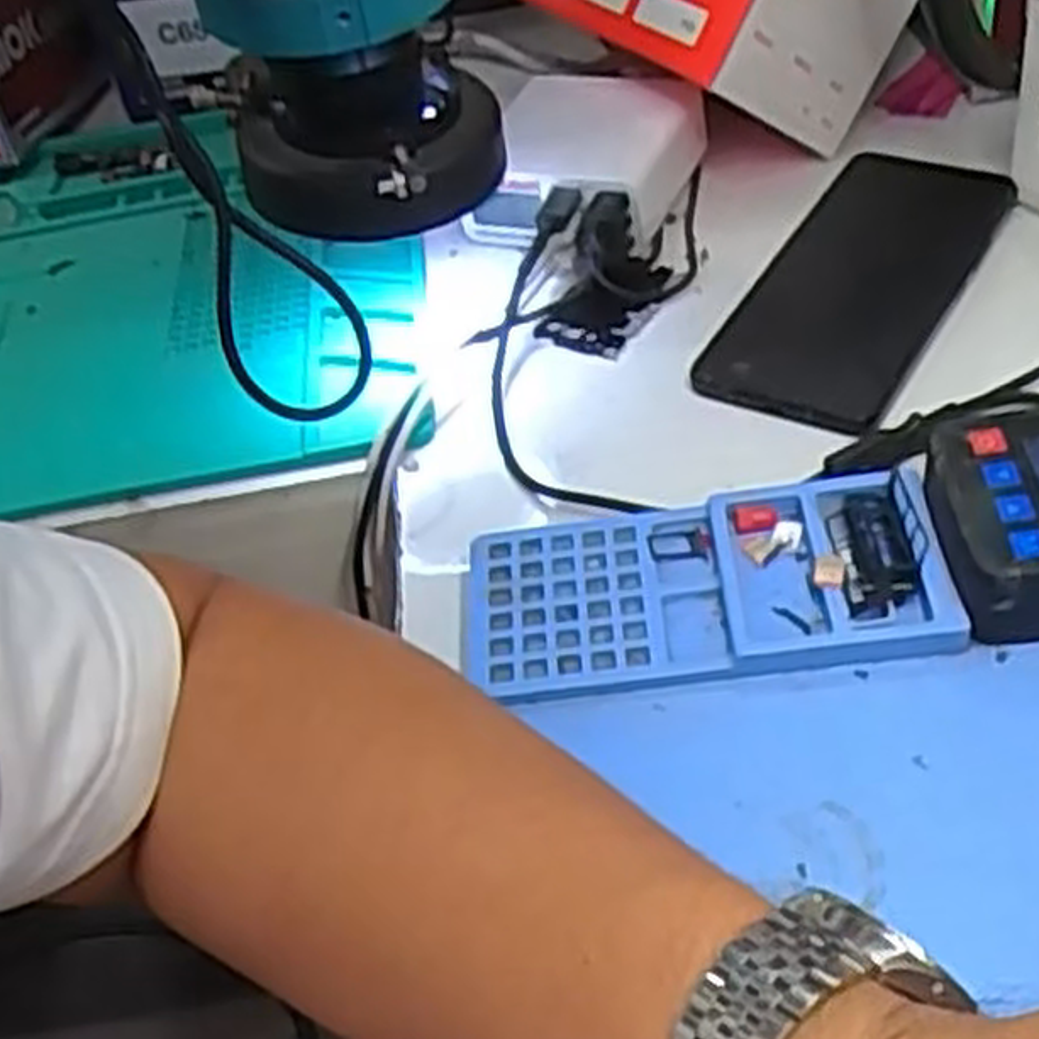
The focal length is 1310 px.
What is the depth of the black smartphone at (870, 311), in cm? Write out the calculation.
Edge pixels: (930, 162), (770, 416)
Physical size across the line of sight: about 11.9 cm
Size in pixels = sqrt((930 - 770)^2 + (416 - 162)^2) = 300 px
Distance from the camera = focal length * physical size / size in pixels = 1310 * 11.9 / 300 = 52.0 cm
